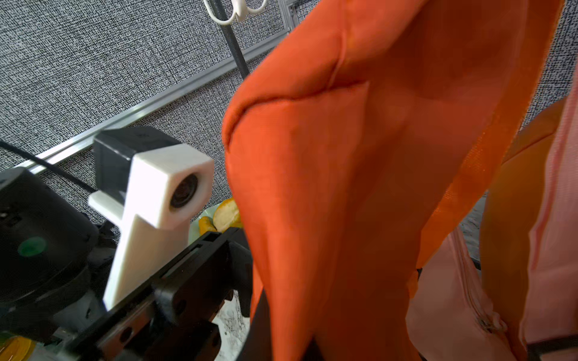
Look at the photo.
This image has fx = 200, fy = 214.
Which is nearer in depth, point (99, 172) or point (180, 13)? Point (99, 172).
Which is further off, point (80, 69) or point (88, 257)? Point (80, 69).
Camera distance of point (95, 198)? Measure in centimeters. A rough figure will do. 10 cm.
